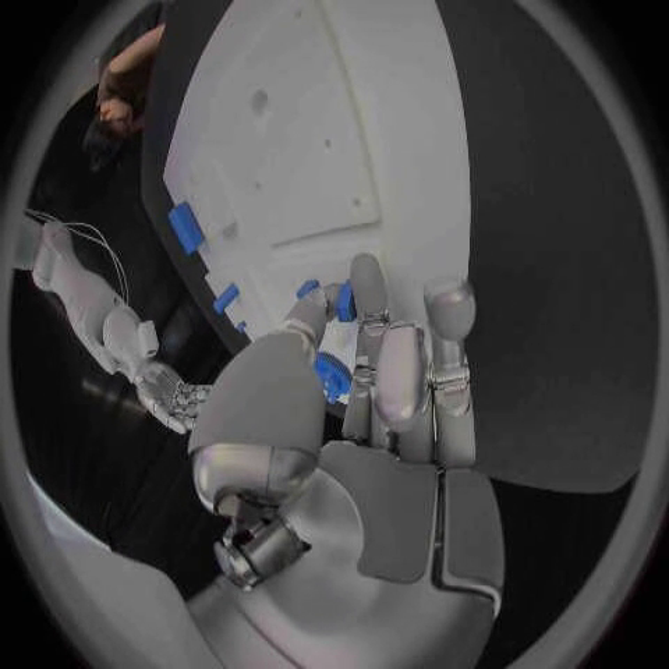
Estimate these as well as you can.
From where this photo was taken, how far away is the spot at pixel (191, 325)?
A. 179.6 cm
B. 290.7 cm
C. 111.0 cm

C. 111.0 cm

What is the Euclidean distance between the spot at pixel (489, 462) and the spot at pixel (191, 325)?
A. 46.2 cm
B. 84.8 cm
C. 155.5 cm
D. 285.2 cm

C. 155.5 cm

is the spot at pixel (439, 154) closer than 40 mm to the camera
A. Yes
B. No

B. No

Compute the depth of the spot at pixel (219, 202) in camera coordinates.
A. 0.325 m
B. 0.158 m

B. 0.158 m

